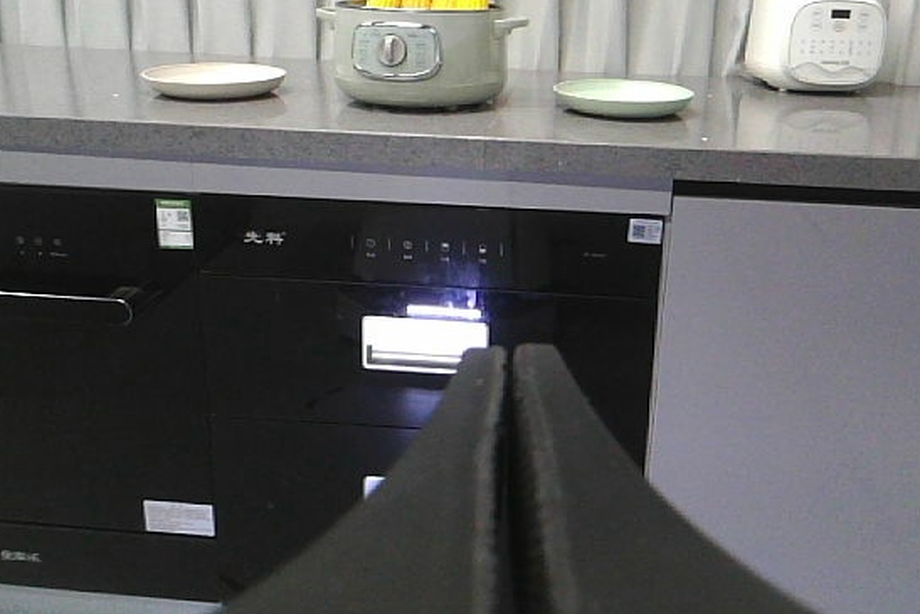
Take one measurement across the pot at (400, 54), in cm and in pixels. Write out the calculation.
Actual span ≈ 23.4 cm
Edges: (334, 52), (505, 58)
Span in pixels = sqrt((505 - 334)^2 + (58 - 52)^2) = 171 px
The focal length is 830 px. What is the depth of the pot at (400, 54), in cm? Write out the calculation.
Distance = focal length * actual span / span in pixels = 830 * 23.4 / 171 = 113.6 cm
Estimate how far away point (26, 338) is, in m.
1.116
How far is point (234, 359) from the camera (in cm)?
111.2
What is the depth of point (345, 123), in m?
1.045
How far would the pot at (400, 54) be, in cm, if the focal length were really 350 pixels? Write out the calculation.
Distance = focal length * actual span / span in pixels = 350 * 23.4 / 171 = 47.9 cm
